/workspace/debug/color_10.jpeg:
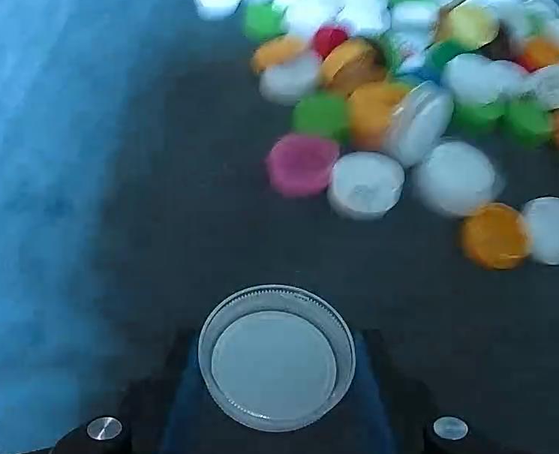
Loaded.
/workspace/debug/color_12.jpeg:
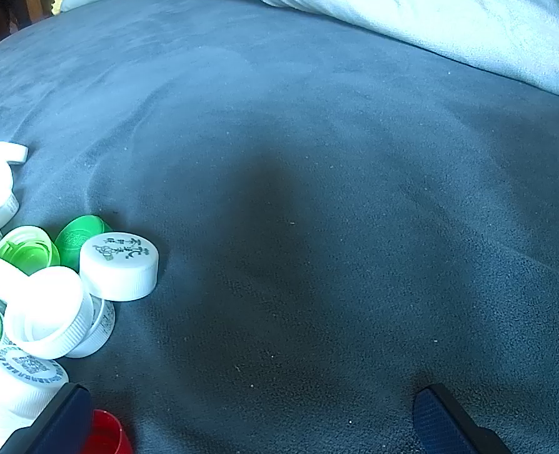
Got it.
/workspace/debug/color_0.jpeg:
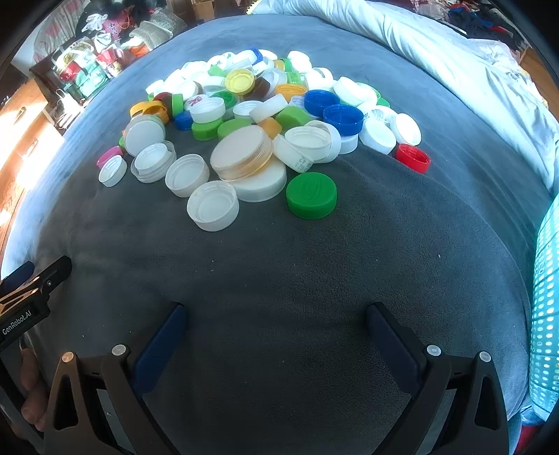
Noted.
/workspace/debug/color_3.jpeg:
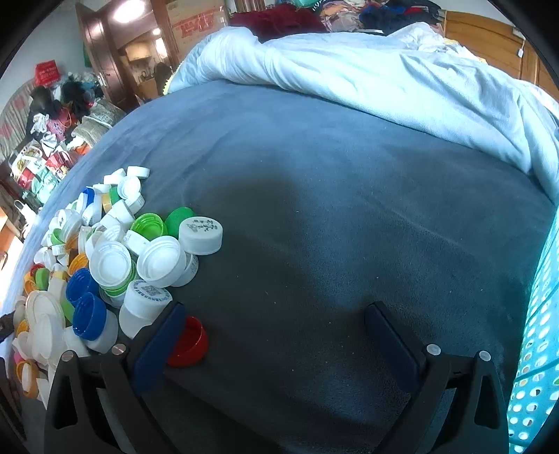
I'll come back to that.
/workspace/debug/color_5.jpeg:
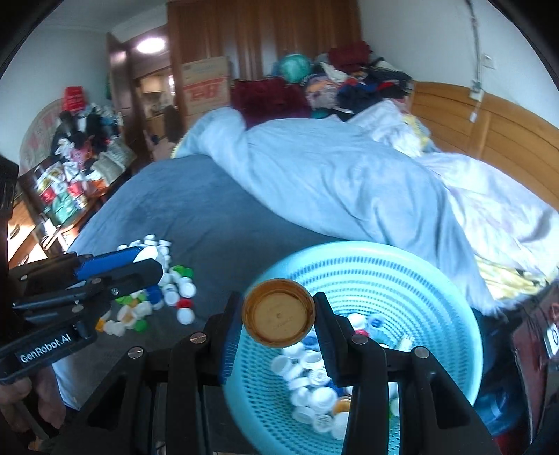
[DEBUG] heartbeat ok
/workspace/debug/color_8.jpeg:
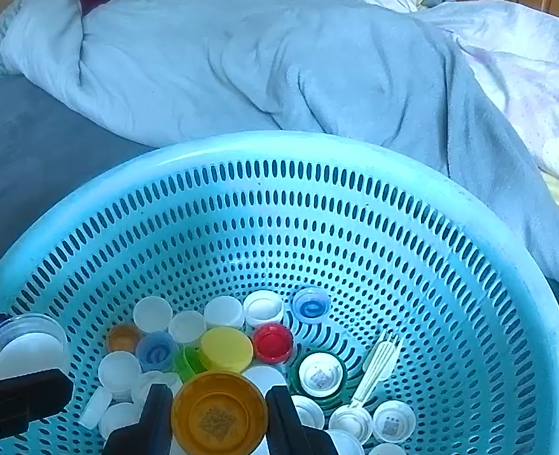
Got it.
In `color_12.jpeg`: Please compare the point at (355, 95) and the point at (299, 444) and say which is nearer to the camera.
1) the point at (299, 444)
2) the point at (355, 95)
1
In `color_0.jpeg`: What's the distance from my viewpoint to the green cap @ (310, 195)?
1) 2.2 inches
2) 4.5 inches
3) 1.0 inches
2
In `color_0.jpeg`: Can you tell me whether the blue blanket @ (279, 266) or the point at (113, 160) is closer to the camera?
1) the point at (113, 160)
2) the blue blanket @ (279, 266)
2
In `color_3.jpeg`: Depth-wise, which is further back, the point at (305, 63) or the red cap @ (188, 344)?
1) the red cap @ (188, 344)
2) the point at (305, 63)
2
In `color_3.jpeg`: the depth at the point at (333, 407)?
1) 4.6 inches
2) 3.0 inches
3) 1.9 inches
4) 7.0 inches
2
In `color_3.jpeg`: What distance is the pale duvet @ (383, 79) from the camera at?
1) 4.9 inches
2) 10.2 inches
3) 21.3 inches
2
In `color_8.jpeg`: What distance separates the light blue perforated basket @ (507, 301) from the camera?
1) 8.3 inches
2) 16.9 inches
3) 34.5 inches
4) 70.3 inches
1
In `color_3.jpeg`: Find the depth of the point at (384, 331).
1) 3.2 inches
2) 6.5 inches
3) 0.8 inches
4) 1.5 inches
1
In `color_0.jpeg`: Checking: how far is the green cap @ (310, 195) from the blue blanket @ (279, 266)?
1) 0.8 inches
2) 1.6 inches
2
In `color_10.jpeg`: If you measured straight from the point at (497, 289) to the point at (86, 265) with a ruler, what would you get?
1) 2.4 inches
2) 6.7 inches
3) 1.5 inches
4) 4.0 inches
2
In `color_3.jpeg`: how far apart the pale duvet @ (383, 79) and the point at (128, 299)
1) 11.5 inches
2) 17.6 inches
2
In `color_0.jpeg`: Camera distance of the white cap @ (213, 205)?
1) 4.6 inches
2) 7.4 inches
1
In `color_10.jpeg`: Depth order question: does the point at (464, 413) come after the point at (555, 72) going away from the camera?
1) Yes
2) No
2
